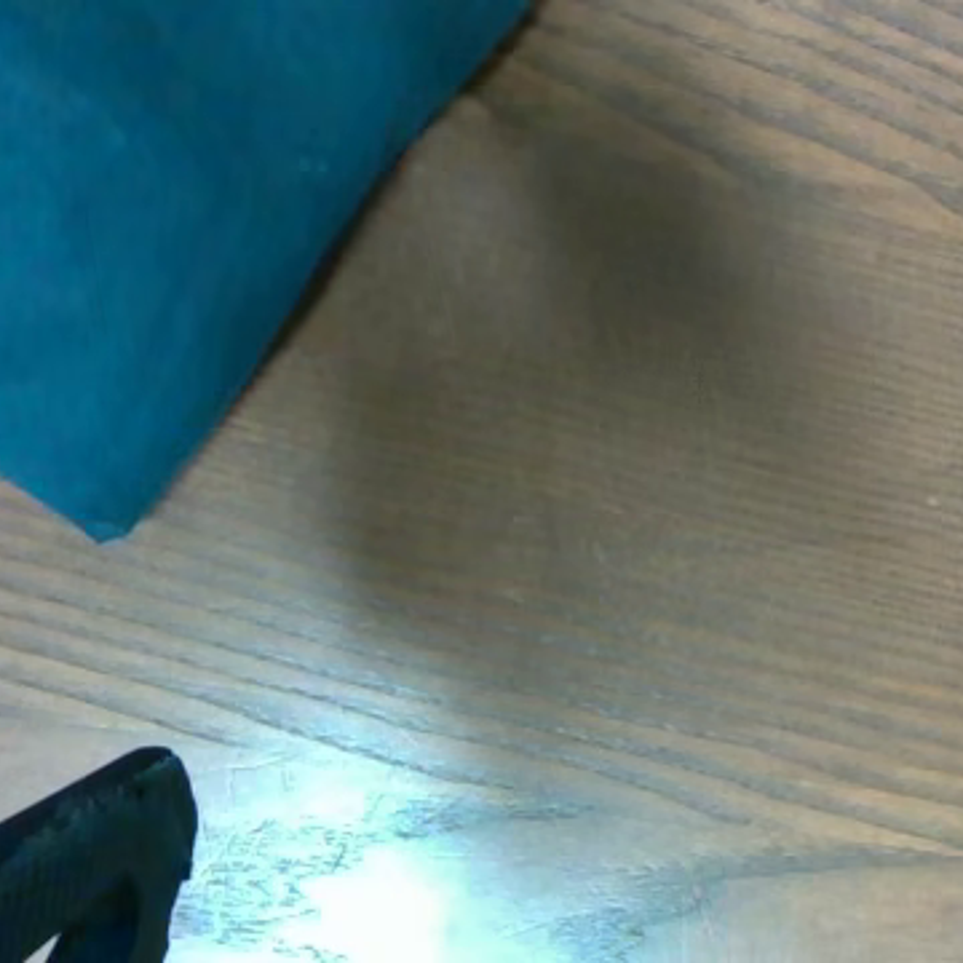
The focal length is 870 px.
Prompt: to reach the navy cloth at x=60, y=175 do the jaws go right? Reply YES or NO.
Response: NO.

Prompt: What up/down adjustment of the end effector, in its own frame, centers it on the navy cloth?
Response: Up by 5.2 cm.

